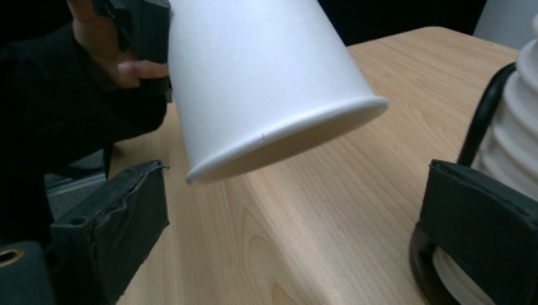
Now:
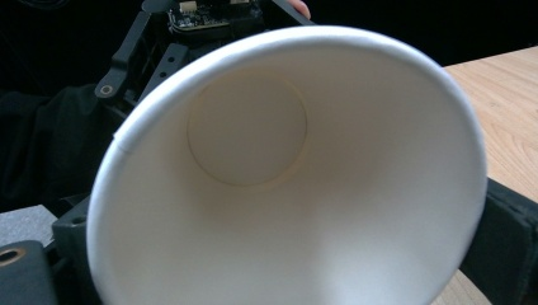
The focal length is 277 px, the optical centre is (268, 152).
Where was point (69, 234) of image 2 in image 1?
on the gripper
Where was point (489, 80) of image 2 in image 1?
[383, 56]
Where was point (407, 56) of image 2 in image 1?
moved
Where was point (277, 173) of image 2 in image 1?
hidden
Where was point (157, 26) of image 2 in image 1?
out of view
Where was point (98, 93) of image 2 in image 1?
moved
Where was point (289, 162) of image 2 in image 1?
hidden
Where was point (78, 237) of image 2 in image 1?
on the gripper
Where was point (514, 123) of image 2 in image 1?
[402, 90]
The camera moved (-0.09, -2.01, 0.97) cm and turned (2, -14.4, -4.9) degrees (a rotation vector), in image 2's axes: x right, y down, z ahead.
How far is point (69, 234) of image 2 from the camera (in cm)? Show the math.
Same point in image 1: it moves with the camera, so can't triangulate
Depth ≈ 5.6 cm
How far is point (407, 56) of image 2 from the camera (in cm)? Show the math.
Same point in image 1: it moved, so can't triangulate
Depth ≈ 5.4 cm
